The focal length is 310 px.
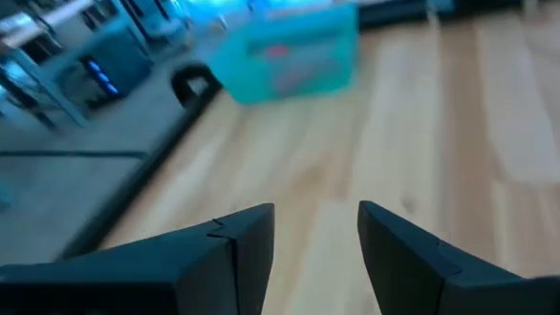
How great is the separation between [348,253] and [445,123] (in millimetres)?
159

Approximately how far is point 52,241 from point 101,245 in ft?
6.683

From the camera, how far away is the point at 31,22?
2.801m

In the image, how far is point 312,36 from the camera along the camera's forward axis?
1.540ft

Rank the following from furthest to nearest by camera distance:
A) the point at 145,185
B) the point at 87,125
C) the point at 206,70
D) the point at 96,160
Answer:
the point at 87,125 → the point at 96,160 → the point at 206,70 → the point at 145,185

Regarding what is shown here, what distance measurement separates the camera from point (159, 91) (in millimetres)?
3108

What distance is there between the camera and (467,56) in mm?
348

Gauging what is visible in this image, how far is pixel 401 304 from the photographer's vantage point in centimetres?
7.2

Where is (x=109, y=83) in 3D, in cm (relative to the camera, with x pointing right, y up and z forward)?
(-176.9, 76.8, 323.5)

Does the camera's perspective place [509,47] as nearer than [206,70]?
Yes

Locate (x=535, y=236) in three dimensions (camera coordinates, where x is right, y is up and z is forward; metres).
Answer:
(0.163, -0.050, 0.192)

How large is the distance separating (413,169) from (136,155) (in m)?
2.381

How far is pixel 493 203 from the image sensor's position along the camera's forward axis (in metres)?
0.217

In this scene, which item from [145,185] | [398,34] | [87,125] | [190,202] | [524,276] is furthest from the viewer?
[87,125]

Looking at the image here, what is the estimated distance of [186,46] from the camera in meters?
3.814

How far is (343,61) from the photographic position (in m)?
0.372

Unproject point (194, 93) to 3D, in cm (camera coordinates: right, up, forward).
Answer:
(-14.8, 11.1, 53.9)

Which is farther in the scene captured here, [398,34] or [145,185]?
[398,34]

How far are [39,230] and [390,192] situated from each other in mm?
2507

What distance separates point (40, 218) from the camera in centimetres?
215.9

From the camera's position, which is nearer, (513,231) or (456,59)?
(513,231)

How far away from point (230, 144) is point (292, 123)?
0.268ft

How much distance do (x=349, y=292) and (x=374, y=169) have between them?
0.373 feet
